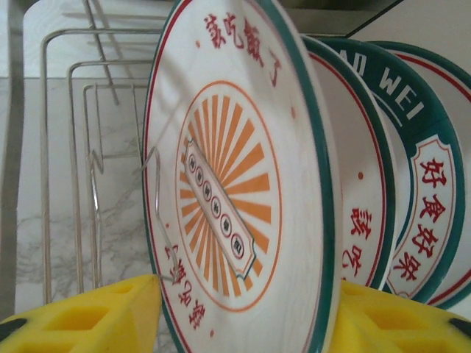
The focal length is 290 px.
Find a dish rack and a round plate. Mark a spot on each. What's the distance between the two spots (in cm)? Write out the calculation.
Dish rack: at (97, 156), depth ≈ 25.3 cm
Round plate: at (430, 176), depth ≈ 13.0 cm
Gap across the image ≈ 21.1 cm
Depth gap = 25.3 − 13.0 = 12.3 cm
Distance = √(gap across the image² + depth gap²) = √(21.1² + 12.3²) = 24.4 cm
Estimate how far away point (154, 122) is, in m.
0.217
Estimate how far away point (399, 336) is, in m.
0.058
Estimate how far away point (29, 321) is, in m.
0.063
